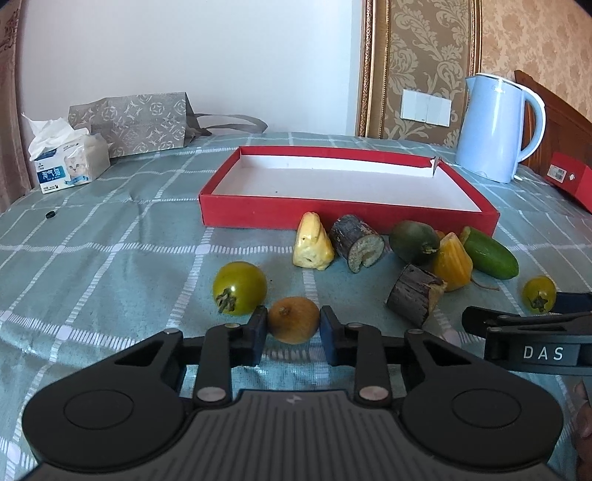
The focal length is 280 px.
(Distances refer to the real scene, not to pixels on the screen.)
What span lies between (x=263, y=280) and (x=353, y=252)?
0.075 metres

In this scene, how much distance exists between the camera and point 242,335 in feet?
0.338

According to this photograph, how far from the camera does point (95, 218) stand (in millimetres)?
275

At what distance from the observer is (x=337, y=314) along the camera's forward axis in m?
0.179

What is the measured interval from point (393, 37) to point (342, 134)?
35.1 cm

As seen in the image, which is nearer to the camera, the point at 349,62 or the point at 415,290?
the point at 415,290

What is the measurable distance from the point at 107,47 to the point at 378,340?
40.33 inches

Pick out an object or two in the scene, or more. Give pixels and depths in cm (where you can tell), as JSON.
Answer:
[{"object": "tissue box", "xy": [70, 163], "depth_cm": 34.7}, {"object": "small orange-brown round fruit", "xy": [293, 320], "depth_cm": 13.6}, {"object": "patterned paper bag", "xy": [137, 122], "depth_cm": 45.6}, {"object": "green tomato", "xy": [239, 288], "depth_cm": 15.6}, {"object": "empty red box", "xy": [237, 215], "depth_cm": 25.1}, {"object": "small black cap", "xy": [50, 214]}]

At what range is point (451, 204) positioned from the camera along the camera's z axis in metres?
0.328

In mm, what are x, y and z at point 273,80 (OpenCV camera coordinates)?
(-58, -483, 701)

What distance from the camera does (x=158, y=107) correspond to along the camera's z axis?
1.479 ft

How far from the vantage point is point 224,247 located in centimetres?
23.7

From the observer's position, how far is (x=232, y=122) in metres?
0.593

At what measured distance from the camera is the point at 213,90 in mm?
700

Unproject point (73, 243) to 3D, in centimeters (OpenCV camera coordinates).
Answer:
(-23.8, -0.3, 23.2)

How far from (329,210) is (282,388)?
0.158m

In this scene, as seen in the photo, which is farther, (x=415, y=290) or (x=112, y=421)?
(x=415, y=290)
